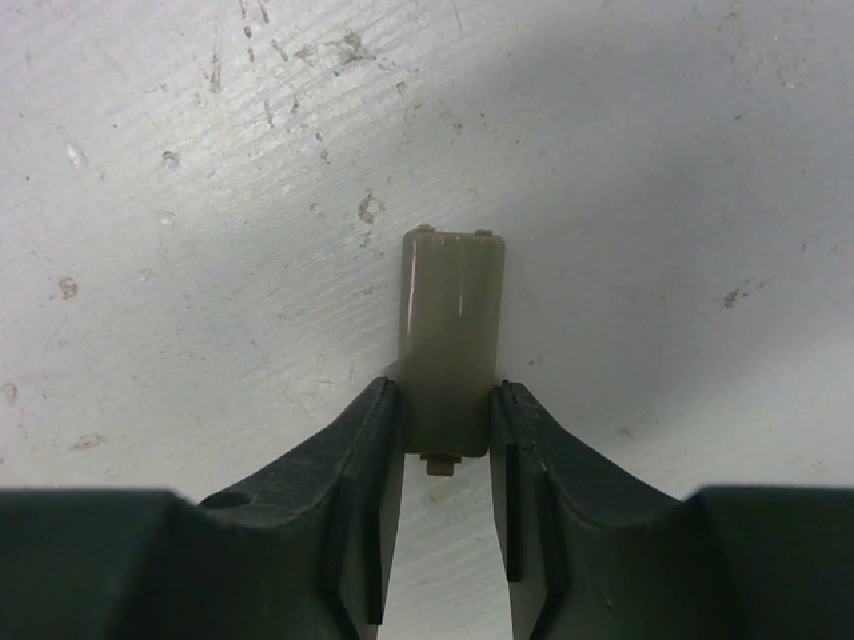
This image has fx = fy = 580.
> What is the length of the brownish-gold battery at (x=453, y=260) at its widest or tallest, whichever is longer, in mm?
The estimated length of the brownish-gold battery at (x=453, y=260) is 61 mm.
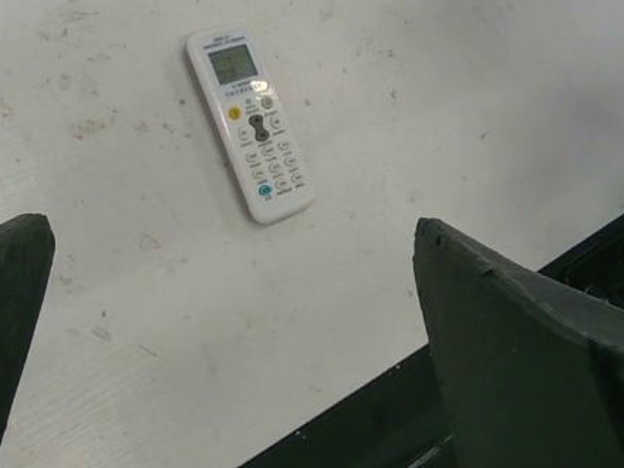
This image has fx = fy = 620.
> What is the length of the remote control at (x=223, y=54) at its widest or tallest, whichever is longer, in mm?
The estimated length of the remote control at (x=223, y=54) is 131 mm.
